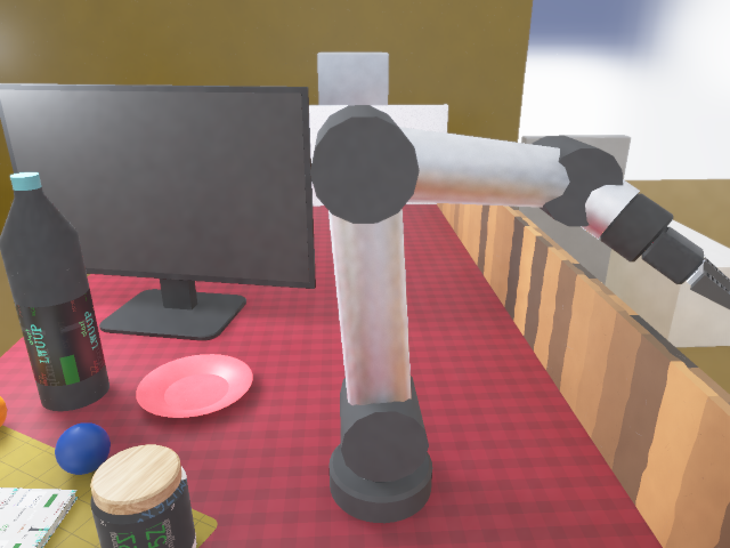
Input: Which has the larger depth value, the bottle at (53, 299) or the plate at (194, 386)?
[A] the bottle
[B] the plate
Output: [B]
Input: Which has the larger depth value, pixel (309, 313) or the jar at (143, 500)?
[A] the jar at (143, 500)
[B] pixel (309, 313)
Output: [B]
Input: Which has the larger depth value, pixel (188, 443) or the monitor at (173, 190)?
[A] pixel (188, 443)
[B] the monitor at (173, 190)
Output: [B]
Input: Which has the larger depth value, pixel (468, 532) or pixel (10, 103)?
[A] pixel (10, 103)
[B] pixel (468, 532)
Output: [A]
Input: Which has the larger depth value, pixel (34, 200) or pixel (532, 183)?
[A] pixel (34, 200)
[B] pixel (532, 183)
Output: [A]
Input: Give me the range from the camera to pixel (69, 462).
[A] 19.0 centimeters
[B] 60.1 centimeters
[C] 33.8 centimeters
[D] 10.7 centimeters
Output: [B]
